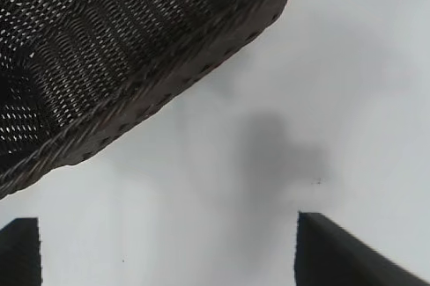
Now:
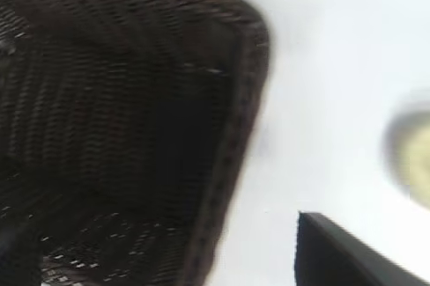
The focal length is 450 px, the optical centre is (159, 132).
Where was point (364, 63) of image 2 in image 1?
out of view
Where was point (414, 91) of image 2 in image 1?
out of view
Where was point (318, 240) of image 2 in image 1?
on the gripper
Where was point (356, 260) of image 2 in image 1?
on the gripper
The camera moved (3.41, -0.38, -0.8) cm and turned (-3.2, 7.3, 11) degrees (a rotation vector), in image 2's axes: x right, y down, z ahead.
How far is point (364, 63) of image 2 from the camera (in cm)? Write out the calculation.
Match in image 1: out of view, so can't triangulate
Estimated depth ≈ 31.9 cm
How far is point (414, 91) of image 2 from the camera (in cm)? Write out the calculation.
Match in image 1: out of view, so can't triangulate
Estimated depth ≈ 30.6 cm
